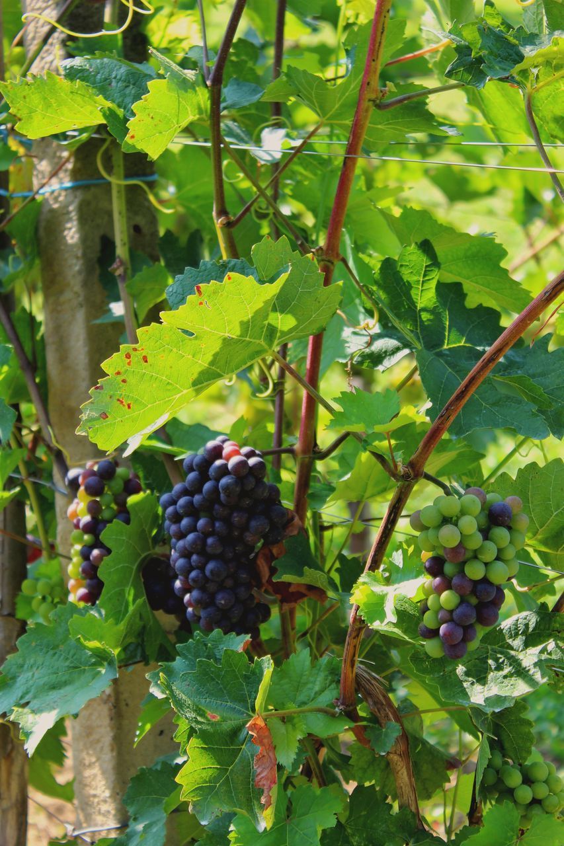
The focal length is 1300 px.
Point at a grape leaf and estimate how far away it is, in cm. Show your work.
Location: (203, 353)
Endpoints: (79, 429), (320, 274)
Size in the image = sqrt((320 - 79)^2 + (429 - 274)^2) = 287 px
Actual size: about 17.9 cm
Distance from the camera = focal length * actual size / size in the image = 1300 * 17.9 / 287 = 81.1 cm
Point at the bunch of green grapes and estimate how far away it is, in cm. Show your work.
Location: (466, 567)
Endpoints: (447, 656), (483, 491)
Size in the image = sqrt((483 - 447)^2 + (656 - 491)^2) = 169 px
Actual size: about 10.2 cm
Distance from the camera = focal length * actual size / size in the image = 1300 * 10.2 / 169 = 78.5 cm
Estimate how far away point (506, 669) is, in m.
0.824
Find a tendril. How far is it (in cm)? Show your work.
Location: (129, 181)
Endpoints: (96, 154), (172, 213)
Size in the image = sqrt((172 - 96)^2 + (213 - 154)^2) = 96 px
Actual size: about 8.3 cm
Distance from the camera = focal length * actual size / size in the image = 1300 * 8.3 / 96 = 112.4 cm
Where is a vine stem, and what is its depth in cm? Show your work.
Location: (121, 240)
Endpoints: (114, 144), (129, 342)
Size in the image = sqrt((129 - 114)^2 + (342 - 144)^2) = 199 px
Actual size: about 16.9 cm
Distance from the camera = focal length * actual size / size in the image = 1300 * 16.9 / 199 = 110.4 cm
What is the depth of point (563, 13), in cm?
87.9
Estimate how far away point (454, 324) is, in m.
0.915
